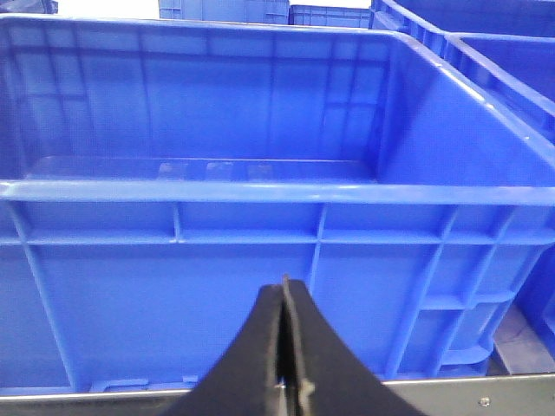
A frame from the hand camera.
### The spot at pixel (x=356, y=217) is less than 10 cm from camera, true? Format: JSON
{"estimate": false}

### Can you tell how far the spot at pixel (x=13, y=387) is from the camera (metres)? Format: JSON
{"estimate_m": 0.262}

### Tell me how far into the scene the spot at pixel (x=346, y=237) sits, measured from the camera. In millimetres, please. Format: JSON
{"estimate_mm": 207}

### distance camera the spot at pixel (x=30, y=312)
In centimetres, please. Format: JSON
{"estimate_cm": 22.6}

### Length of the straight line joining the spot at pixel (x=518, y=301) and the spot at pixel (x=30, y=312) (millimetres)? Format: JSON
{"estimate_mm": 343}

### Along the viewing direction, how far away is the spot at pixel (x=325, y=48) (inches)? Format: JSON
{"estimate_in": 17.3}

